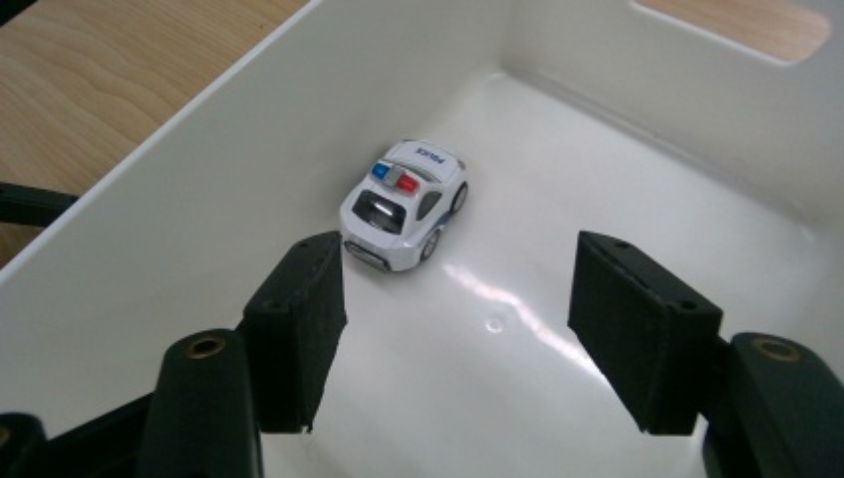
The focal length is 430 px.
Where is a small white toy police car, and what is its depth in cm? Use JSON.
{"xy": [399, 208], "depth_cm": 17.6}
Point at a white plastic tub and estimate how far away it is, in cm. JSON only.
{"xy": [637, 134], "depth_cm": 21.3}
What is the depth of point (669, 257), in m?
0.189
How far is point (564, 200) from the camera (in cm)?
20.6
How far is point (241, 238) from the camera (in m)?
0.173
